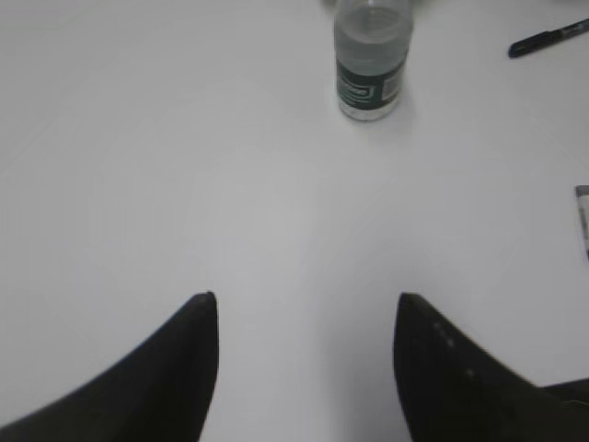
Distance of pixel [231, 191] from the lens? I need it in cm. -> 41.0 cm
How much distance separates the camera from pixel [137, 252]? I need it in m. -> 0.400 m
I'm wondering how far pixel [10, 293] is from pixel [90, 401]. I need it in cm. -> 39.7 cm
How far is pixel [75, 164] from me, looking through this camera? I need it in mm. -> 435 mm
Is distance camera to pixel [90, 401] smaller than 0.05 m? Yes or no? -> No
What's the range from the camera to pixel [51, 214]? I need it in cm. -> 42.1 cm
